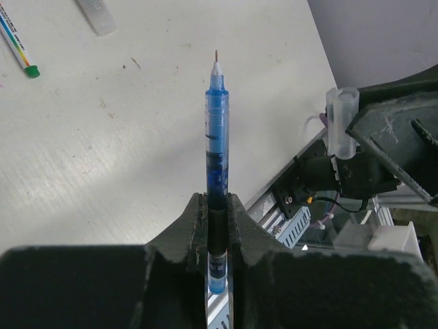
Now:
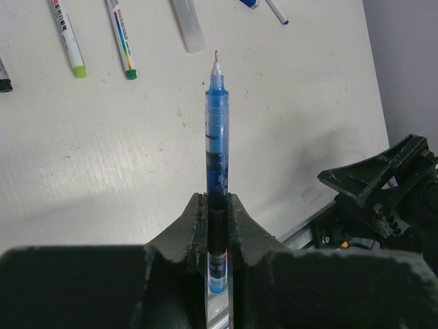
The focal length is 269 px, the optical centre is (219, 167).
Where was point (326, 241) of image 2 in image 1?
[289, 201]
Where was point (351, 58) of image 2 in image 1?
[287, 12]
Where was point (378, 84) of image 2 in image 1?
[320, 34]
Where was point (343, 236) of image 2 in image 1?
[306, 193]
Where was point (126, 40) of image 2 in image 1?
[14, 33]
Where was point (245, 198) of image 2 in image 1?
[196, 177]
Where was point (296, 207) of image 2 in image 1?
[254, 174]
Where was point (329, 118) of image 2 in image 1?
[273, 79]
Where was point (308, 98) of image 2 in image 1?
[247, 61]
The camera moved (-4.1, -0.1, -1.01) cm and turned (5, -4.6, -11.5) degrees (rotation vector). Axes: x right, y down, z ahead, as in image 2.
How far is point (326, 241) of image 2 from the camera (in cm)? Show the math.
Same point in image 1: (289, 201)
Lens distortion: small
Without the rotation = (289, 201) rotated by (-5, 4.6, 11.5) degrees = (303, 242)
Shift in x = 303 - 326 = -23 px
Pixels from centre = 303 - 219 = 84 px
Depth = (focal length · move right - pixels from centre · move ahead) / shift = (269 · (-4.1) - 84 · (-1.01)) / (-23) = (-1102.9 - (-84.84)) / (-23) = -1018.06 / (-23) = 44.3 cm
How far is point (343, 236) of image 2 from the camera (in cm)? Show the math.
Same point in image 1: (306, 193)
Lens distortion: small
Without the rotation = (306, 193) rotated by (-5, 4.6, 11.5) degrees = (322, 238)
Shift in x = 322 - 343 = -21 px
Pixels from centre = 322 - 219 = 103 px
Depth = (focal length · move right - pixels from centre · move ahead) / shift = (269 · (-4.1) - 103 · (-1.01)) / (-21) = (-1102.9 - (-104.03)) / (-21) = -998.87 / (-21) = 47.6 cm
